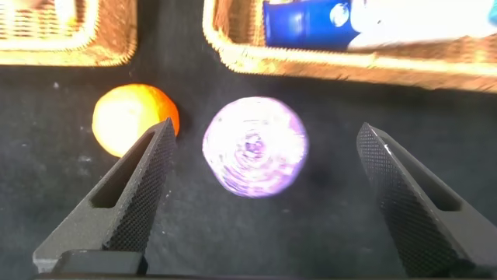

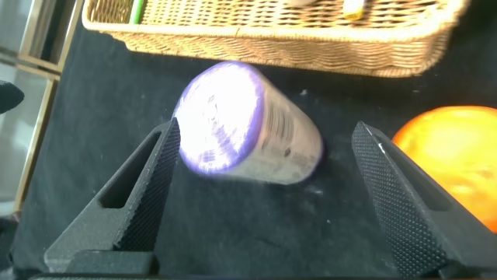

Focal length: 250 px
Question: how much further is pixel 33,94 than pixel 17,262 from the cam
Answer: 143.0 centimetres

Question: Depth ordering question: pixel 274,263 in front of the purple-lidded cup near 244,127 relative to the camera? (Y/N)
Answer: N

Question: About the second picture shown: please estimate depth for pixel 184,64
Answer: 32.1 centimetres

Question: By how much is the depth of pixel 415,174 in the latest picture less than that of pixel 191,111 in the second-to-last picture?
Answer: 17.9 centimetres

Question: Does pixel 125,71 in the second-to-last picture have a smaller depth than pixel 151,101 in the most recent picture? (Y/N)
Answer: Y

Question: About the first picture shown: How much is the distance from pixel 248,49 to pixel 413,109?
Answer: 18.1 centimetres

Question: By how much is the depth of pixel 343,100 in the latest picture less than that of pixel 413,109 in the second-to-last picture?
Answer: 3.7 centimetres

